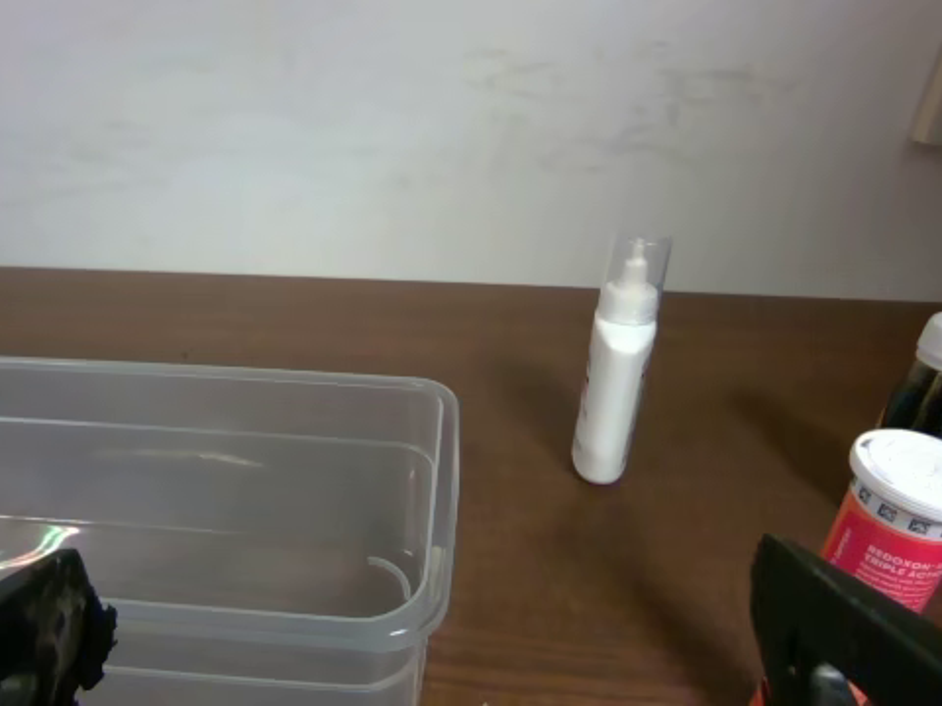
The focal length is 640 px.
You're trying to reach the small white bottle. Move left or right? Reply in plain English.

Horizontally, the small white bottle is offset from the gripper to the right.

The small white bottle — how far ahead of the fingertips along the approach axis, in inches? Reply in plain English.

Along the tool axis, the small white bottle sits beyond the tool tip by 8.9 inches.

